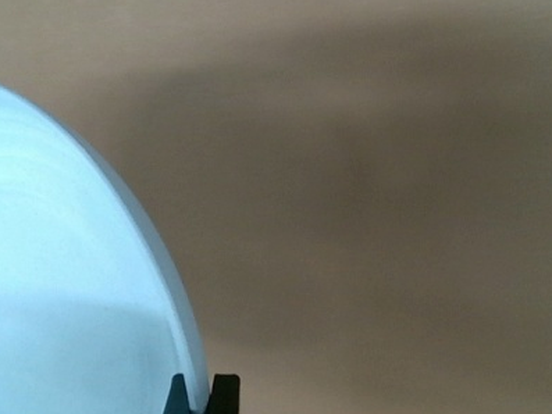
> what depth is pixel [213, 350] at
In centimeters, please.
43.3 cm
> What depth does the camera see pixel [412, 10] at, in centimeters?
29.7 cm
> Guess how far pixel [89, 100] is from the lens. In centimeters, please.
40.9 cm
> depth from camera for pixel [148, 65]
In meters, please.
0.376 m
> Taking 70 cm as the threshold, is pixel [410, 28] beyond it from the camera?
no
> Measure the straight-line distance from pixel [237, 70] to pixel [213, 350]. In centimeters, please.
22.3 cm
